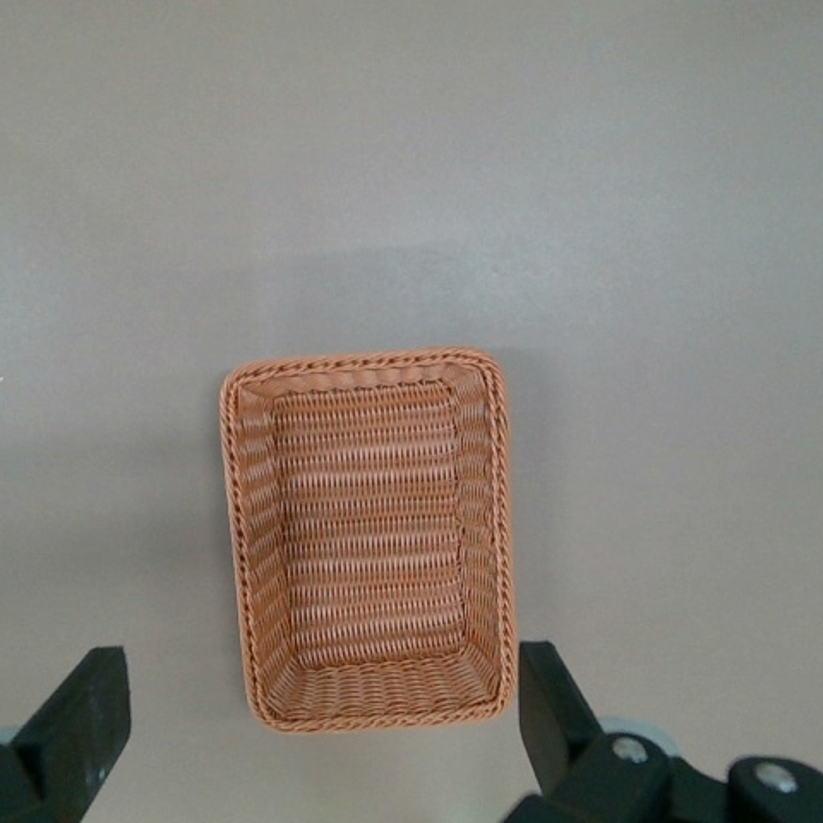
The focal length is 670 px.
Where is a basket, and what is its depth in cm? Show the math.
Pixel: (366, 462)
Edge pixels: (359, 356), (387, 725)
Apparent span = √((387 - 359)² + (725 - 356)²) = 370 px
Physical span ≈ 32.9 cm
Depth = focal length × physical span / apparent span = 670 × 32.9 / 370 = 59.6 cm
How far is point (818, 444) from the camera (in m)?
0.62
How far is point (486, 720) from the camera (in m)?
0.59
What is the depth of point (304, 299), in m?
0.61
